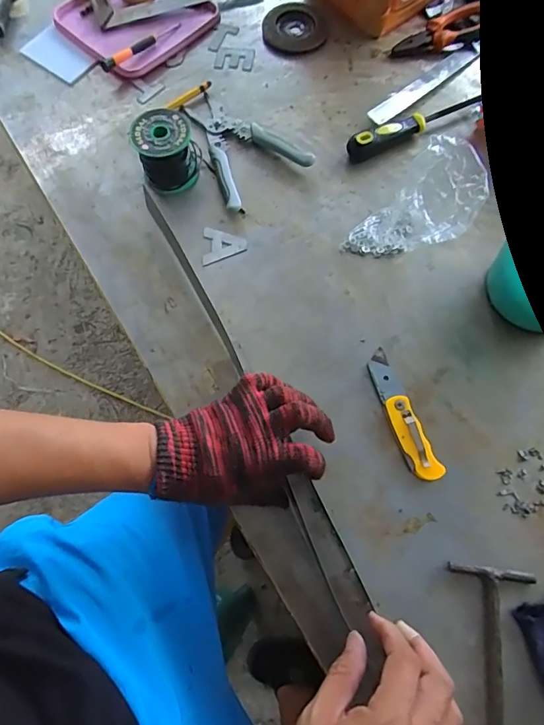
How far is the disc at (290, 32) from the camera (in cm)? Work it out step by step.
Opposite edges: (261, 28), (327, 28)
Actual size across the view ≈ 9.5 cm
Size in pixels = 327 - 261 = 66 px
Focal length ≈ 470 px
Distance from the camera = focal length * actual size / size in pixels = 470 * 9.5 / 66 = 67.7 cm
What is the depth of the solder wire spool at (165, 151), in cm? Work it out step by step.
Opposite edges: (150, 110), (183, 191)
Actual size across the view ≈ 10.7 cm
Size in pixels = sqrt((183 - 150)^2 + (191 - 110)^2) = 87 px
Distance from the camera = focal length * actual size / size in pixels = 470 * 10.7 / 87 = 57.8 cm
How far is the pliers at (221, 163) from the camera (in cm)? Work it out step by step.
Opposite edges: (184, 108), (314, 161)
Actual size across the view ≈ 18.2 cm
Size in pixels = sqrt((314 - 184)^2 + (161 - 108)^2) = 140 px
Distance from the camera = focal length * actual size / size in pixels = 470 * 18.2 / 140 = 61.1 cm
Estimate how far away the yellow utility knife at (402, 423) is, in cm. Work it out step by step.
Opposite edges: (371, 357), (435, 481)
Actual size across the view ≈ 14.5 cm
Size in pixels = sqrt((435 - 371)^2 + (481 - 357)^2) = 140 px
Distance from the camera = focal length * actual size / size in pixels = 470 * 14.5 / 140 = 48.7 cm
